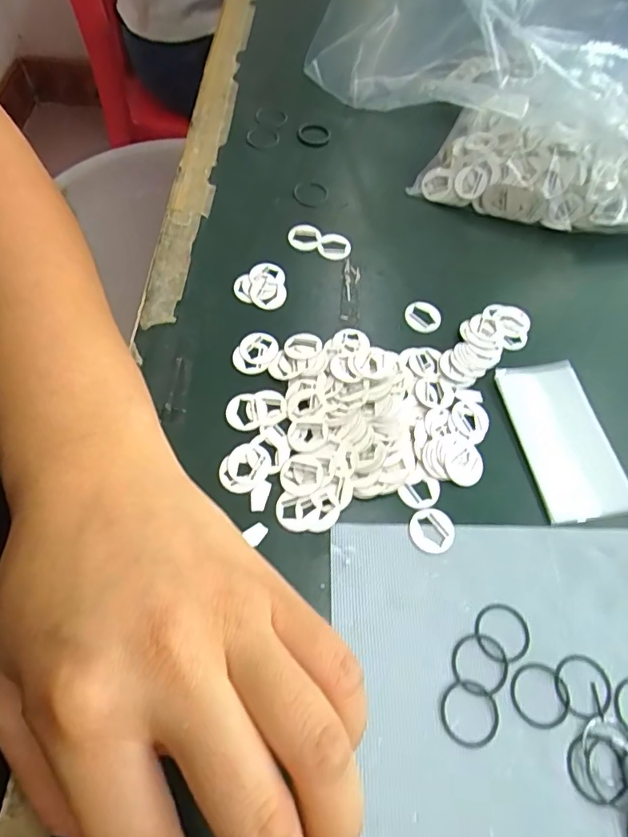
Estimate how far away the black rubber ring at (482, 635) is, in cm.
19.3
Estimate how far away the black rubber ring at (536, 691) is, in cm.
18.4
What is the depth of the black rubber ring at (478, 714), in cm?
18.0
